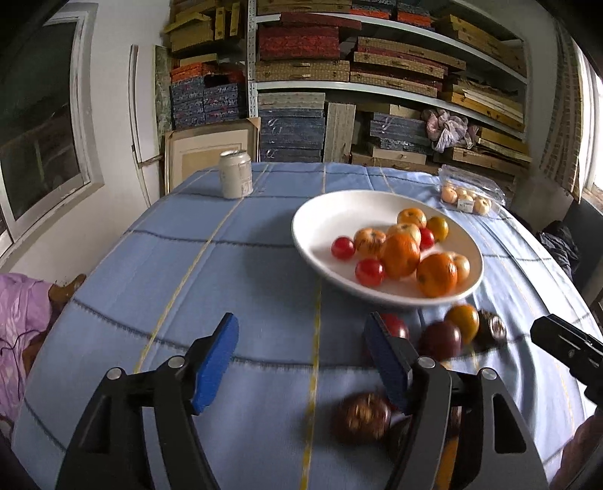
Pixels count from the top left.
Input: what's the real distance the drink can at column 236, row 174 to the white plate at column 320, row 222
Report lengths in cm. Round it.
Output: 20 centimeters.
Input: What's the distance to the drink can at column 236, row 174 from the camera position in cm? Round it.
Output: 40 centimeters.
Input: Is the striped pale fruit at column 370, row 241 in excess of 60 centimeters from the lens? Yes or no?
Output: No.
